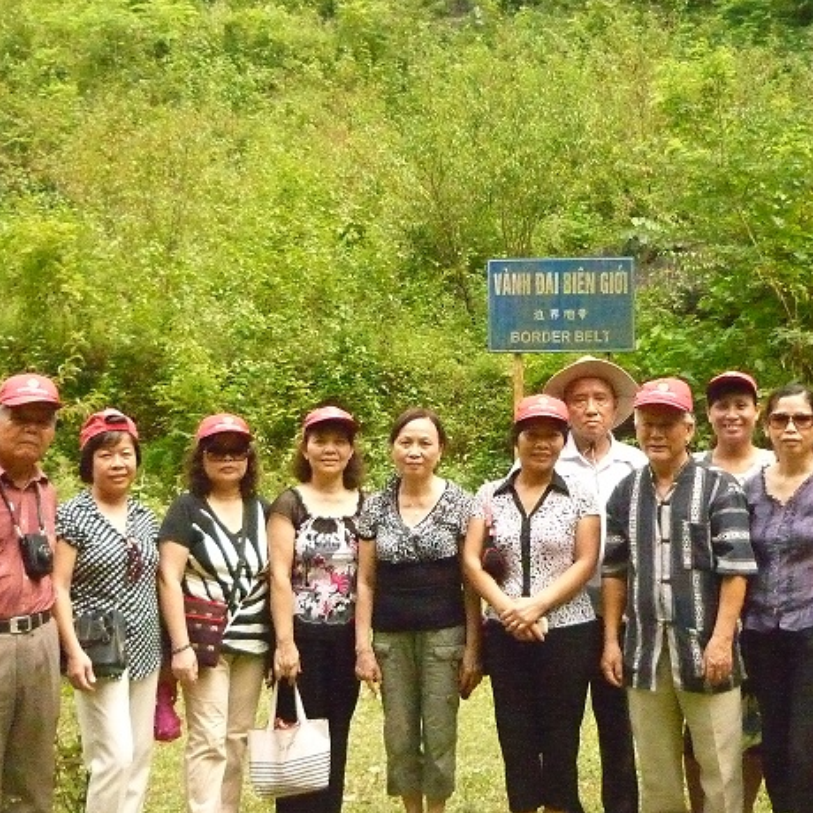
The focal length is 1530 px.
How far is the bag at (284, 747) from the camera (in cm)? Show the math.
Endpoints: (297, 683), (297, 795)
Actual size ≈ 38.4 cm
Size in the image = 795 − 683 = 112 px
Distance from the camera = focal length × actual size / size in the image = 1530 × 38.4 / 112 = 524.6 cm
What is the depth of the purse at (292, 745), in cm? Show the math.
Endpoints: (296, 683), (295, 795)
Actual size ≈ 38.3 cm
Size in the image = √((296 − 295)² + (795 − 683)²) = 112 px
Distance from the camera = focal length × actual size / size in the image = 1530 × 38.3 / 112 = 523.2 cm
